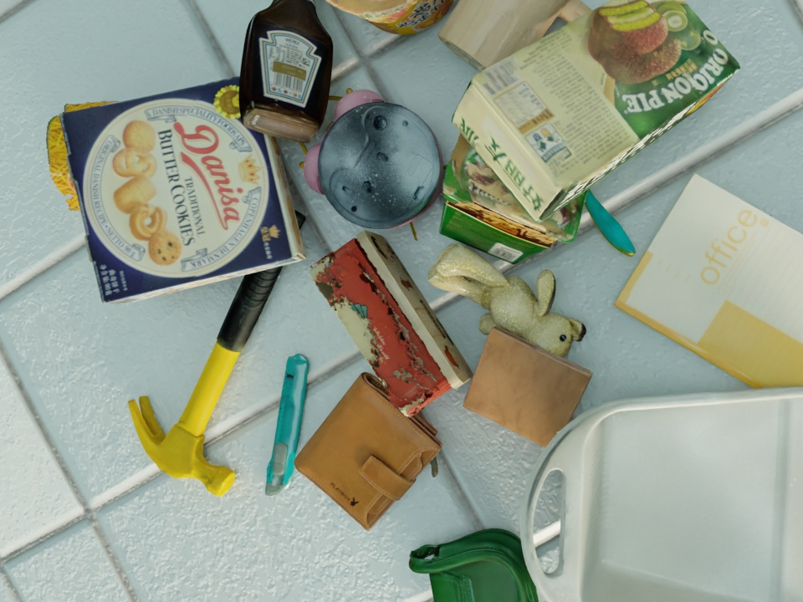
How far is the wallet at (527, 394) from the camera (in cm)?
71.3
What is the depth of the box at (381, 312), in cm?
72.3
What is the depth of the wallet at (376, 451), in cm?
75.1
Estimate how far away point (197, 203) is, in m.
0.695
